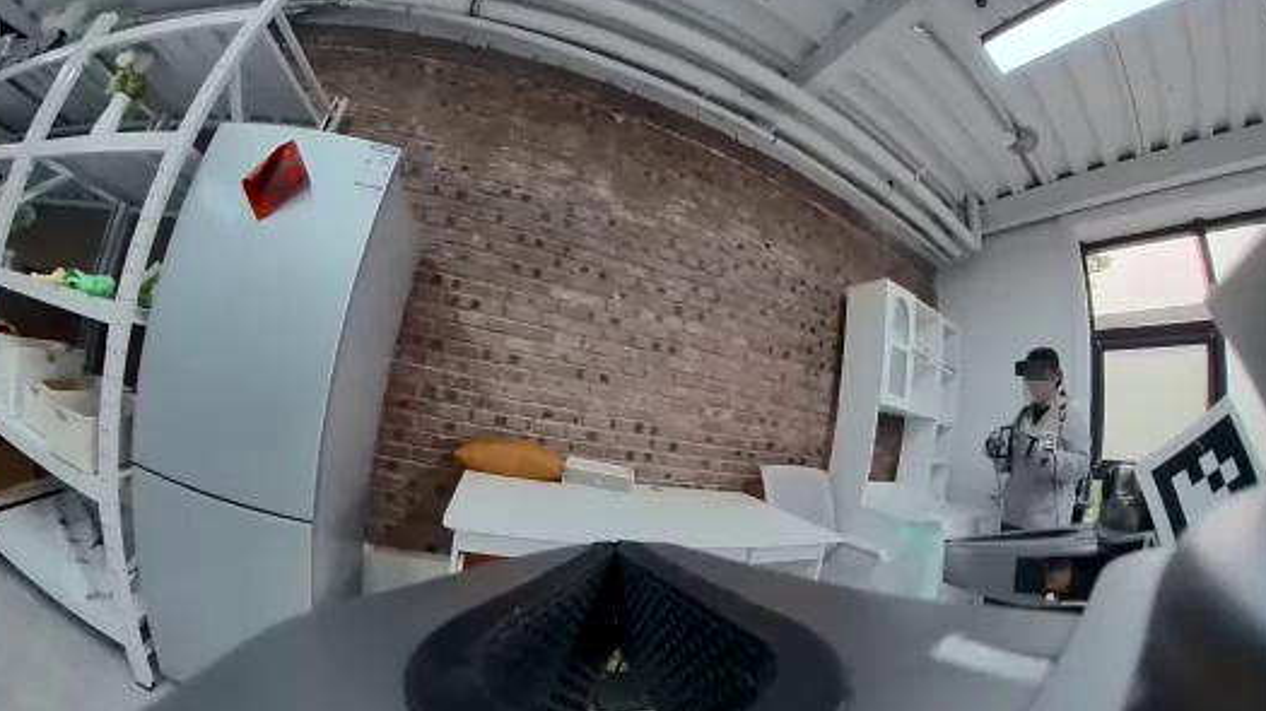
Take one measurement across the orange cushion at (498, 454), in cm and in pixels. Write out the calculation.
Actual span ≈ 34.6 cm
Edge pixels: (459, 449), (562, 464)
Span in the image = √((562 − 459)² + (464 − 449)²) = 104 px
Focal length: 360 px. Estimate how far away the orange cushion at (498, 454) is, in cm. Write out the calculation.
Distance from the camera = focal length × actual span ÷ span in the image = 360 × 34.6 ÷ 104 = 119.8 cm
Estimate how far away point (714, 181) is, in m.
1.726
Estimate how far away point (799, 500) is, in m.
1.600
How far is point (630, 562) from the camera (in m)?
0.099
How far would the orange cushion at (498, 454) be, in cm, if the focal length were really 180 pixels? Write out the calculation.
Distance from the camera = focal length × actual span ÷ span in the image = 180 × 34.6 ÷ 104 = 59.9 cm
